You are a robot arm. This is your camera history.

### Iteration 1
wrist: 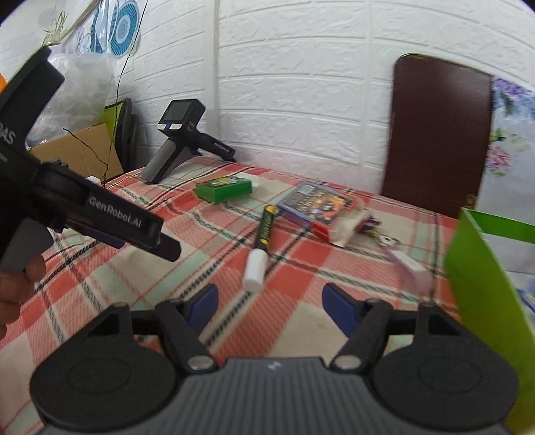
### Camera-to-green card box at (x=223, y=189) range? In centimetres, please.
31.6cm


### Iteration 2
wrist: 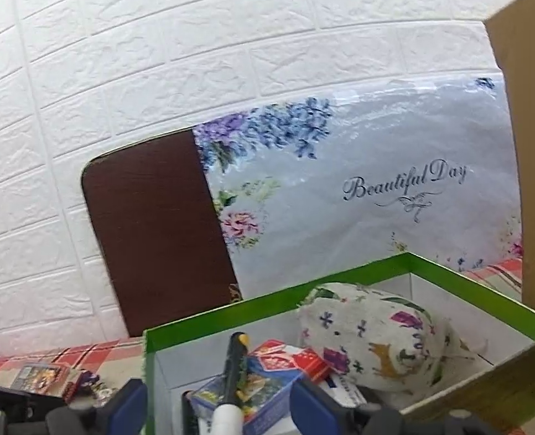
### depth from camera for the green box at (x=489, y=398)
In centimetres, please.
20.4cm


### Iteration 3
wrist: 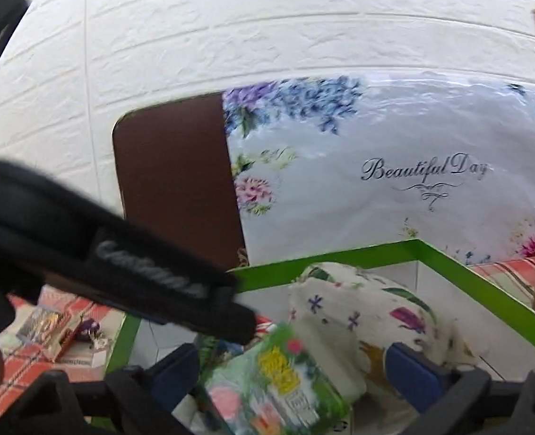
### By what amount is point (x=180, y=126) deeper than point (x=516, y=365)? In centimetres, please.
25.1cm

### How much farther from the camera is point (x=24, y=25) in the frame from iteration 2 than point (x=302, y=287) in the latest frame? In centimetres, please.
25.3cm

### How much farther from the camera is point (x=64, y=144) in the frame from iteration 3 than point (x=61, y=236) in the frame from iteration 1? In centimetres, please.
21.6cm

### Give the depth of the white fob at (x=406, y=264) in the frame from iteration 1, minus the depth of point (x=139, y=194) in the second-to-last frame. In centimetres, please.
-30.1cm

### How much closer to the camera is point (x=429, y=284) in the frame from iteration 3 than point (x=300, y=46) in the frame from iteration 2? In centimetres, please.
19.4cm

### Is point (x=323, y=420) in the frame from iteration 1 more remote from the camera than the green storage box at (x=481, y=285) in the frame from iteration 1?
No

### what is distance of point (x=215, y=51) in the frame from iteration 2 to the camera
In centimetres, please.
49.9cm

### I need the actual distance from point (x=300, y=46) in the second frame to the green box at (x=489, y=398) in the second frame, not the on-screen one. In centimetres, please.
44.5cm

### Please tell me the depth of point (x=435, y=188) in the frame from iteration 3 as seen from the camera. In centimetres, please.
41.0cm

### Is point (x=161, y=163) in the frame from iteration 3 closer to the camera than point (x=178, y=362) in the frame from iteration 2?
No

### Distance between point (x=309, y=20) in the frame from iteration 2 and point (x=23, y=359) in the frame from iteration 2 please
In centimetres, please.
62.7cm

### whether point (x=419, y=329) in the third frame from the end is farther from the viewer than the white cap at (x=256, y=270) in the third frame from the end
No

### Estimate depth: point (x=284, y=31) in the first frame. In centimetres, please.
35.7cm

